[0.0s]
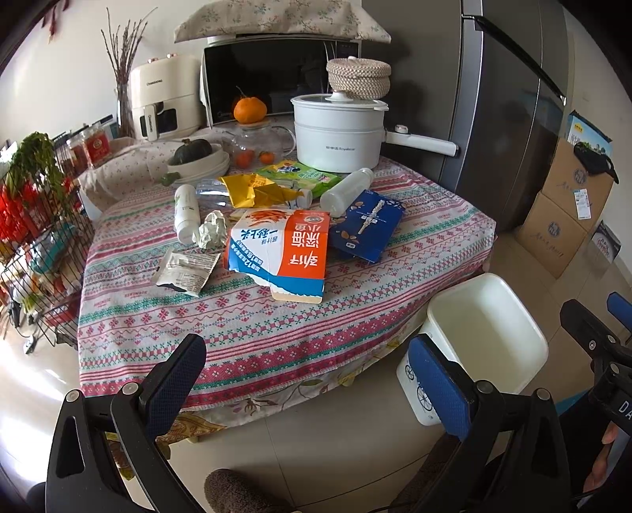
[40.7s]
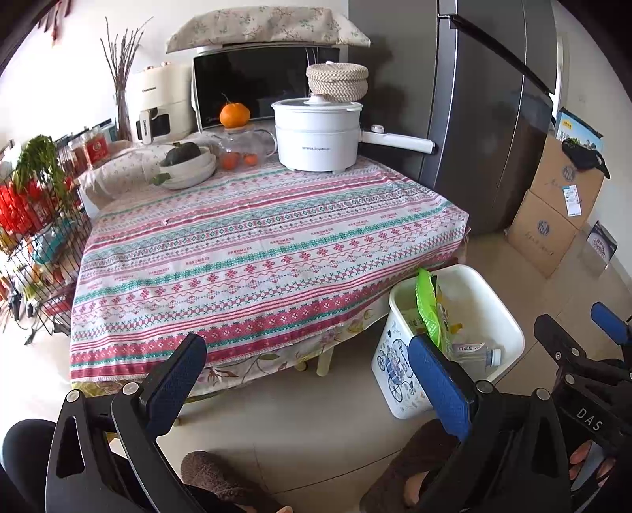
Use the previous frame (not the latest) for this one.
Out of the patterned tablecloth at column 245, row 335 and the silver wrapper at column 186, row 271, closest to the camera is the patterned tablecloth.
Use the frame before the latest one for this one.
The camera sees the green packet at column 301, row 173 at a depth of 529 mm.
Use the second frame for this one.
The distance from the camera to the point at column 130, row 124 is 571 mm.
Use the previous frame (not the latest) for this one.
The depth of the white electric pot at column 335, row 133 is 472 mm.
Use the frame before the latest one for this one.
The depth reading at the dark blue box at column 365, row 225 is 375 mm.
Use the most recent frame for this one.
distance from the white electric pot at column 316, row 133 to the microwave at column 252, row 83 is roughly 302 mm
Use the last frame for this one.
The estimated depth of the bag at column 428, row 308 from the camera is 323 mm.
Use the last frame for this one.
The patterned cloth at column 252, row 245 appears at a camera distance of 395 mm.
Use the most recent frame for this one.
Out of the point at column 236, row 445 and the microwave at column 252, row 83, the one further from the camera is the microwave at column 252, row 83.
